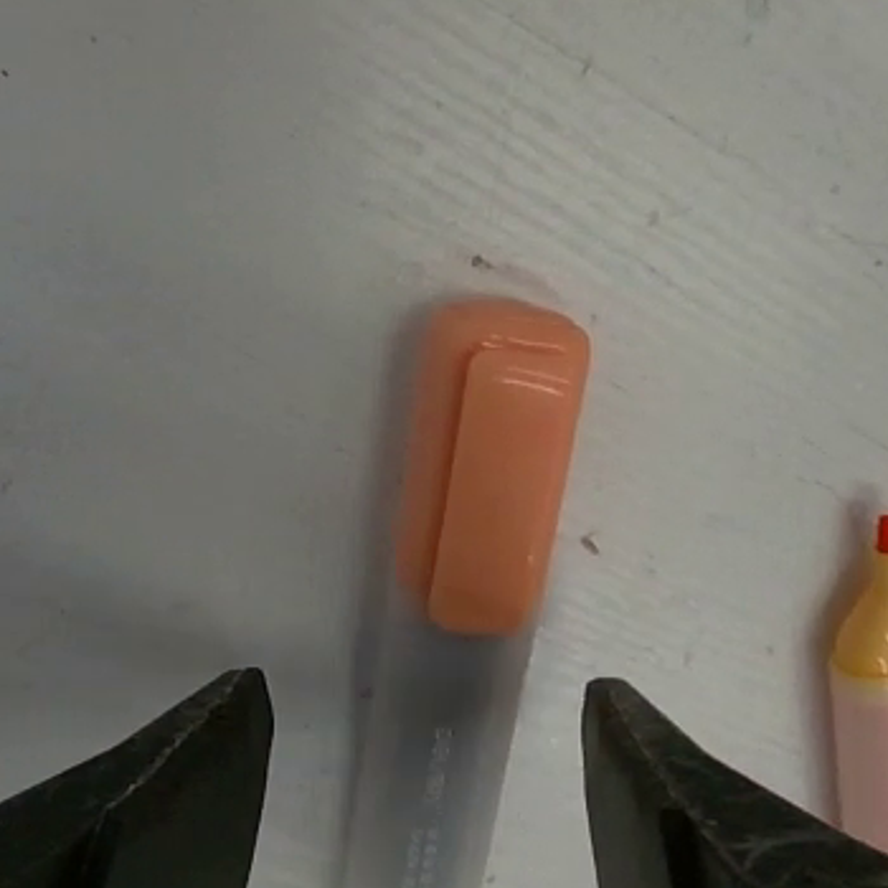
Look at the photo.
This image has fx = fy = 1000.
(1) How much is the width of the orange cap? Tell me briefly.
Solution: A gripper closing on the orange cap needs an opening of about 2.2 centimetres.
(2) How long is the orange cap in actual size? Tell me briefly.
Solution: Along its longest axis, the orange cap measures 4.6 centimetres.
